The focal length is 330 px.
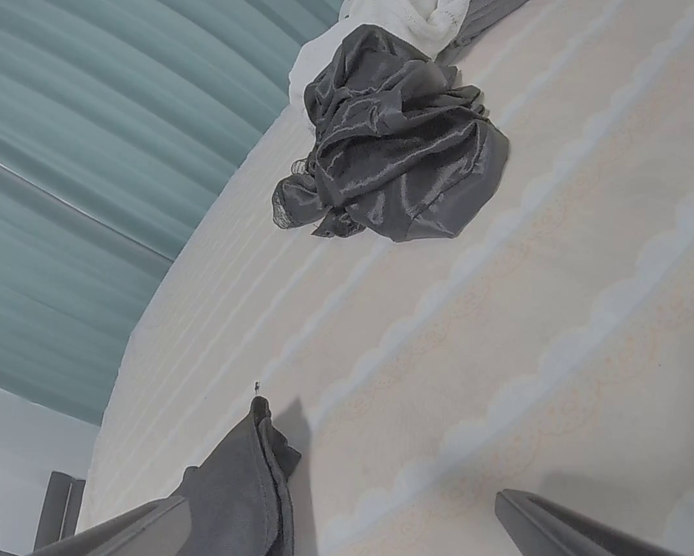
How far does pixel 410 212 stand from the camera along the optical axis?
0.734ft

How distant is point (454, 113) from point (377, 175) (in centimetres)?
6.9

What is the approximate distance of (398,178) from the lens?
0.787 ft

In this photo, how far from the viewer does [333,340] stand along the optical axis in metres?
0.24

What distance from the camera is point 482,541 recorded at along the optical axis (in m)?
0.10

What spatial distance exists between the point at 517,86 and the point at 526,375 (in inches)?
9.11

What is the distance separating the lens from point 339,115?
270 mm

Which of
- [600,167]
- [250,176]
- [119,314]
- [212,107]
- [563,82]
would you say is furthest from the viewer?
[119,314]

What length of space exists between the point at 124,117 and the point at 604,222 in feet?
5.72

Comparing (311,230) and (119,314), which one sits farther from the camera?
(119,314)

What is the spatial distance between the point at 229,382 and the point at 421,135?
0.966ft

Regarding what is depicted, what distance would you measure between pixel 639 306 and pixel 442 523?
11.9 cm

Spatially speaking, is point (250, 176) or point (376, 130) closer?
point (376, 130)

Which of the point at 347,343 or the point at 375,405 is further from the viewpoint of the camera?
the point at 347,343

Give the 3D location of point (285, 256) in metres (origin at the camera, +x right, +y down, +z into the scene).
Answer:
(-0.072, -0.026, 0.389)

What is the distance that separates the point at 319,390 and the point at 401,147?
0.588ft

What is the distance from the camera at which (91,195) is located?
1.39 meters

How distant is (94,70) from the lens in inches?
44.73

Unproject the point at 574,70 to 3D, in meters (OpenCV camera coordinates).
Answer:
(0.162, -0.154, 0.199)

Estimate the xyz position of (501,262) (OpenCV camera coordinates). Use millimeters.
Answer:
(81, -10, 171)

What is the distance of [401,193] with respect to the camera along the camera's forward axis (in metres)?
0.24

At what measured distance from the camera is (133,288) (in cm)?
168.6

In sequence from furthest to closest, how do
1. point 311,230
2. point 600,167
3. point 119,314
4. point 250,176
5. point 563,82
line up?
point 119,314 > point 250,176 > point 311,230 > point 563,82 > point 600,167
